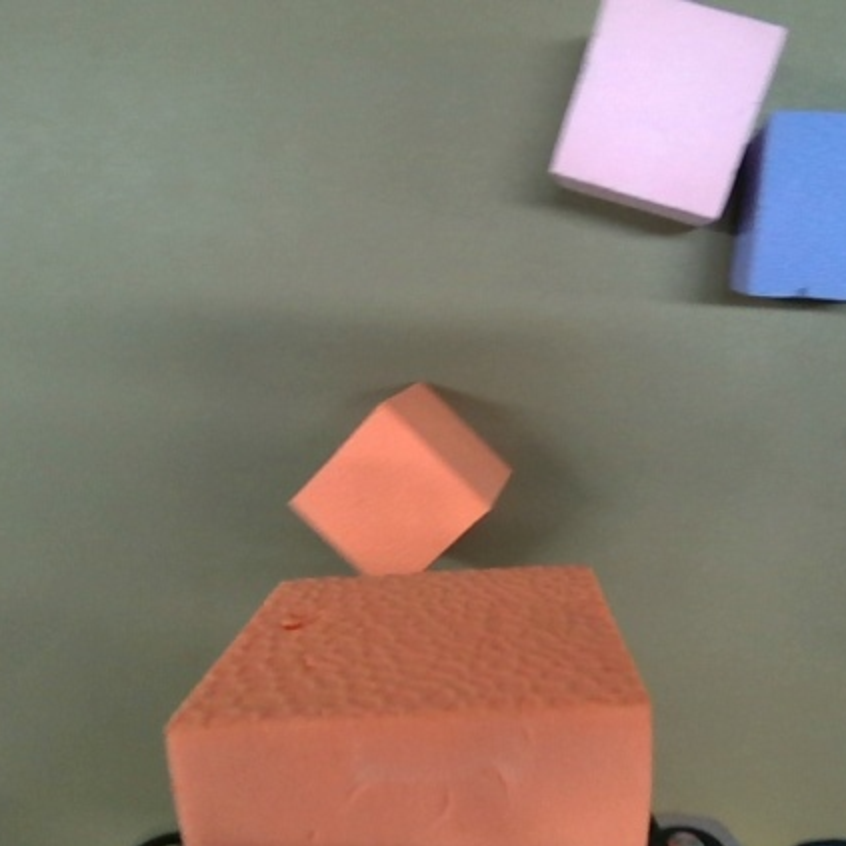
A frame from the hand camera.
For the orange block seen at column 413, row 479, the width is 6 cm.
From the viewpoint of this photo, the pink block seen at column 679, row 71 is 25 cm away.
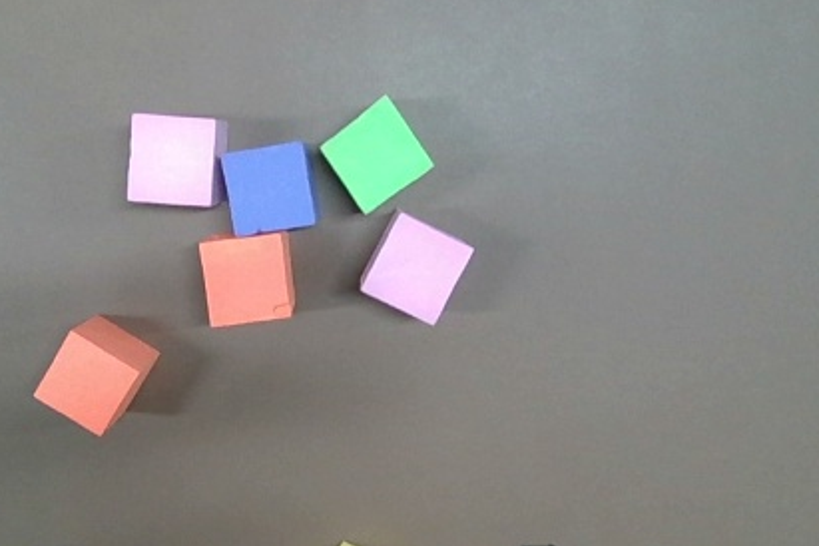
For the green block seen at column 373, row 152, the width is 6 cm.
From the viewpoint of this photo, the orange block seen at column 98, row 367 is 56 cm away.
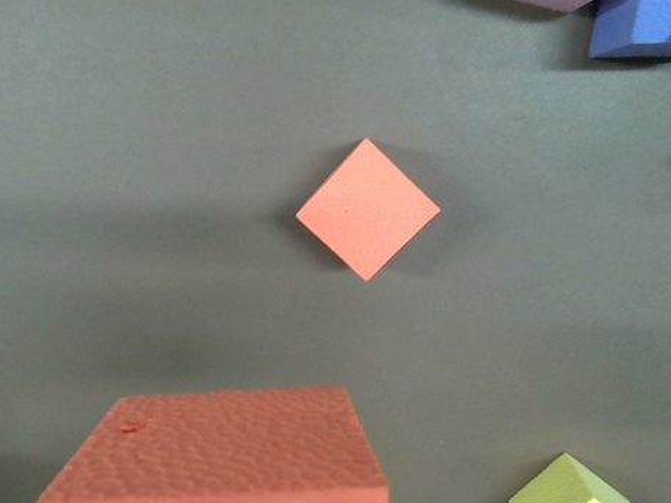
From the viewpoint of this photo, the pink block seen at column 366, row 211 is 32 cm away.
